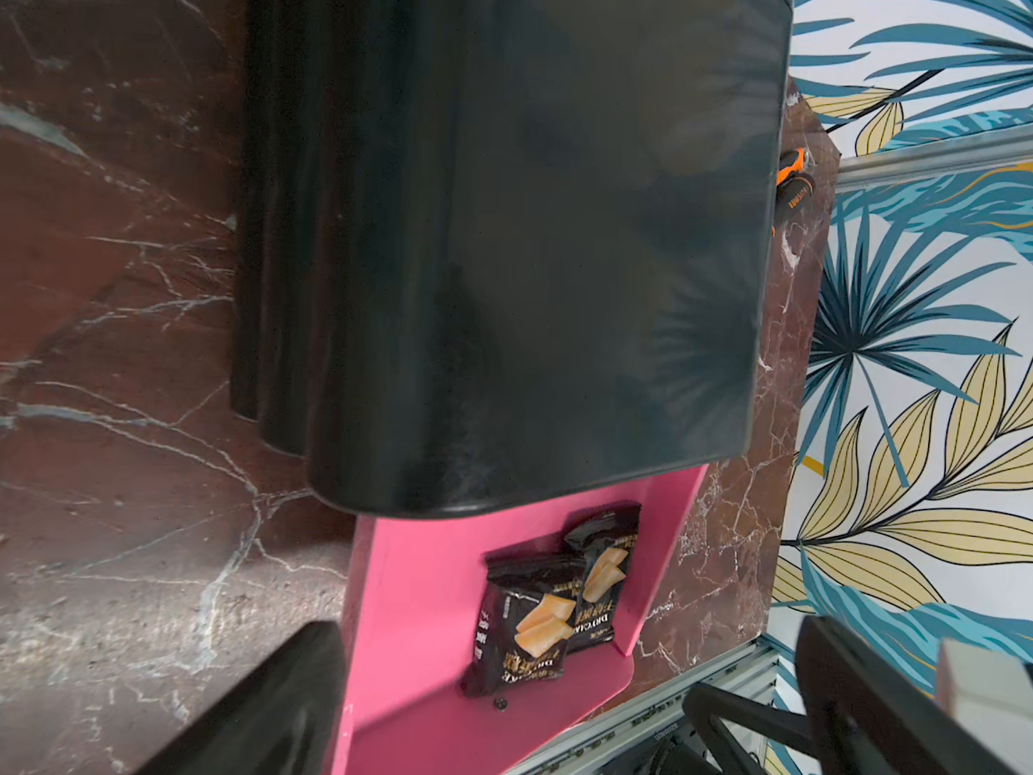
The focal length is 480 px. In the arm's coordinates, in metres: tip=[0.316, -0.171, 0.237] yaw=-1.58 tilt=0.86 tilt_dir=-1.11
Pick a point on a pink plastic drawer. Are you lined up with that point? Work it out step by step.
Pink plastic drawer: at (429, 741)
Going straight down, the gripper lands at: (260, 433)
Offset right in the picture: about 0.032 m
Offset up in the picture: about -0.121 m
Picture right, in the arm's axes = (cos(yaw), sin(yaw)) = (cos(-1.58), sin(-1.58)) = (-0.009, -1.000)
Picture up, in the arm's axes = (-sin(yaw), cos(yaw)) = (1.000, -0.009)
Move = offset right * picture right + offset up * picture up = 0.032 * (-0.009, -1.000) + (-0.121) * (1.000, -0.009) = (-0.121, -0.031) m
Goal = tip + move = (0.316, -0.171) + (-0.121, -0.031) = (0.195, -0.202) m
Distance to move = sqrt((-0.121)^2 + (-0.031)^2) = 0.125 m
Lined up (within 0.02 m)? 0.125 >= 0.02, so no
